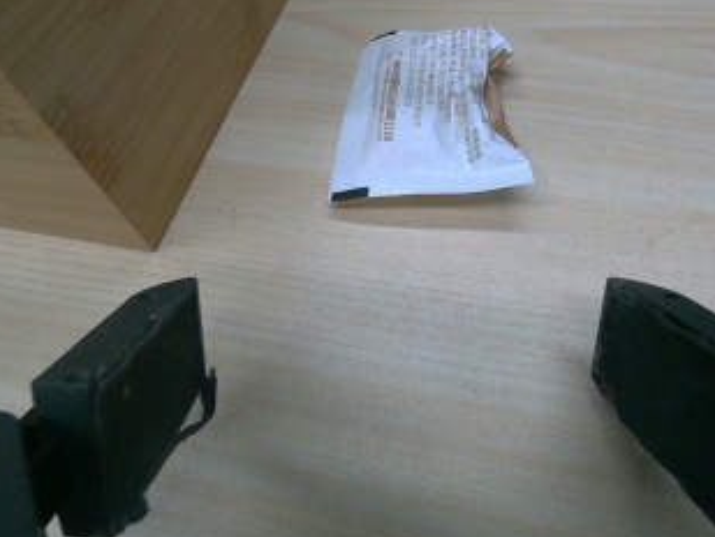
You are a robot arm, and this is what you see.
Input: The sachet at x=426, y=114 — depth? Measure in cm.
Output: 13.5 centimetres.
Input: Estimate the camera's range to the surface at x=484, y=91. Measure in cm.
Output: Maybe 13.9 centimetres.
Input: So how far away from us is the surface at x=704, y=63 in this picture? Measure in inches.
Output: The camera is 5.7 inches from the surface at x=704, y=63.
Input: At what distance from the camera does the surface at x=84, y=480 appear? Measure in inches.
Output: About 2.4 inches from the camera.
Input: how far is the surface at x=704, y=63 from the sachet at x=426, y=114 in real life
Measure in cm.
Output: My estimate is 8.5 centimetres.
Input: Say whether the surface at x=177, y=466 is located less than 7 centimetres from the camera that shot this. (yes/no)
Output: no
